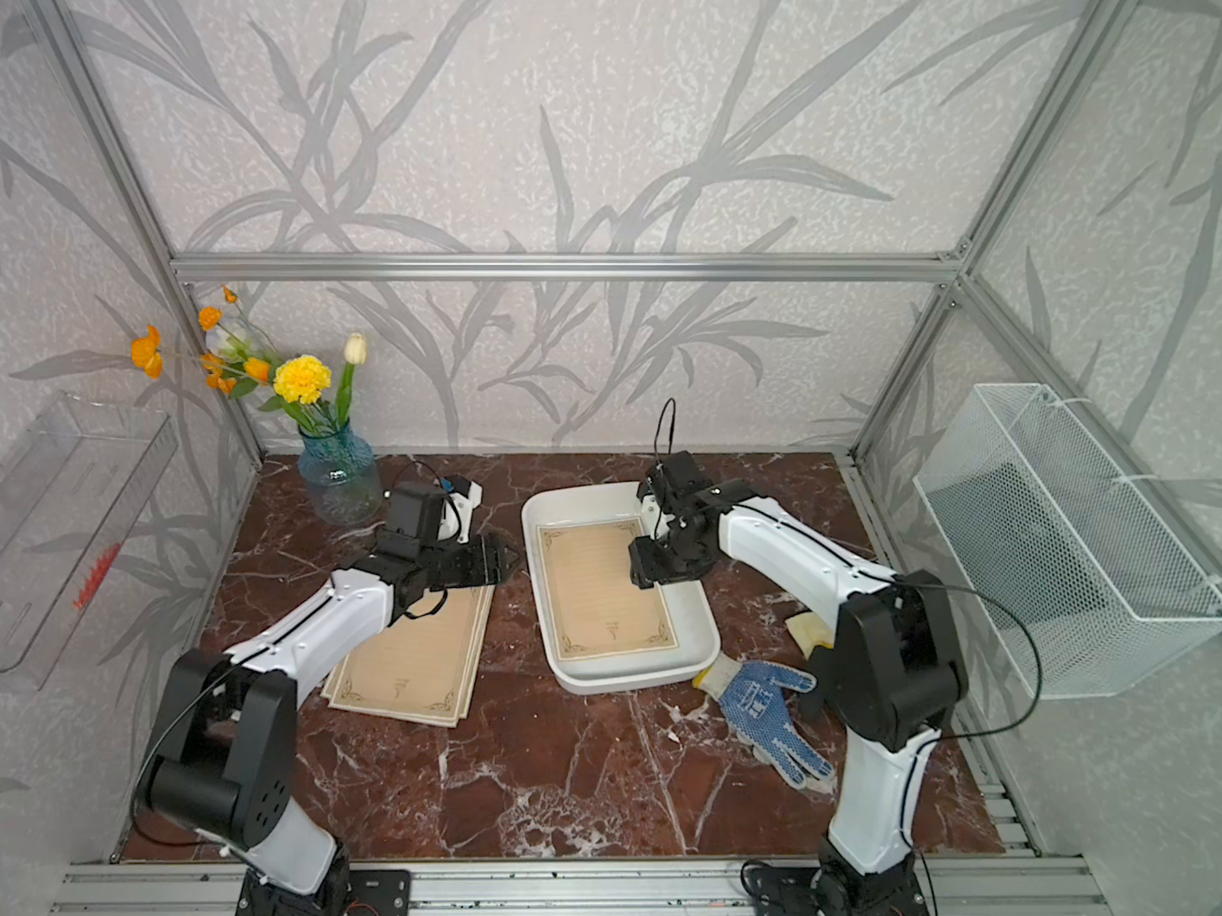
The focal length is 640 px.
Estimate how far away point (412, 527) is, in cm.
70.8
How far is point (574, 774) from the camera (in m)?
0.85
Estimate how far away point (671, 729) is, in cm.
89.3
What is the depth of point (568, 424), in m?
1.23
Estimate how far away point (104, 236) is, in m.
0.84
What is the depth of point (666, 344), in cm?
109.7
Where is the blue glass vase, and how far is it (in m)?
(338, 471), 1.038 m
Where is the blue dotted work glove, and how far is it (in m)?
(753, 694), 0.917 m
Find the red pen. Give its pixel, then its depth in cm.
(100, 565), 67.9 cm
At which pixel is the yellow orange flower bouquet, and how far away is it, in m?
(234, 352), 1.017 m
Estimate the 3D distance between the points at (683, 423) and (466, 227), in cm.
55.0
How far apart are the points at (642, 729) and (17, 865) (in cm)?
75.7
